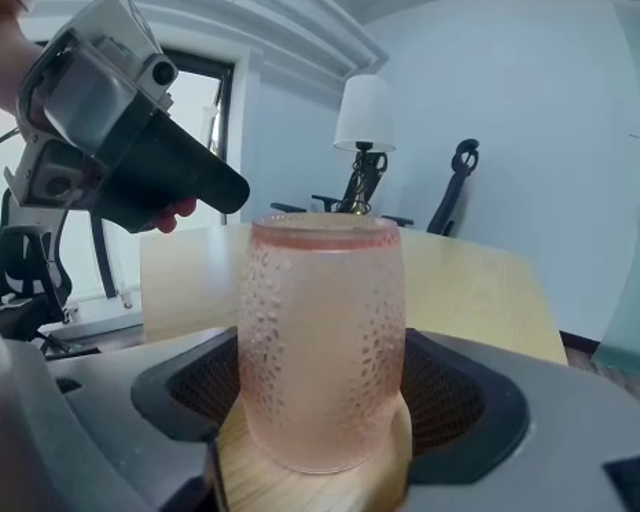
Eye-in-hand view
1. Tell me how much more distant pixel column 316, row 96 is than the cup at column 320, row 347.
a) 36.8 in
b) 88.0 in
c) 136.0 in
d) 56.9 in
d
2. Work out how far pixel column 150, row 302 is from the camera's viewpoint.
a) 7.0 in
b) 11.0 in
a
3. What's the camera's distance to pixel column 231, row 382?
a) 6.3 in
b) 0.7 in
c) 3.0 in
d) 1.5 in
c
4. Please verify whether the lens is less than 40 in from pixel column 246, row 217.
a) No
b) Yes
a
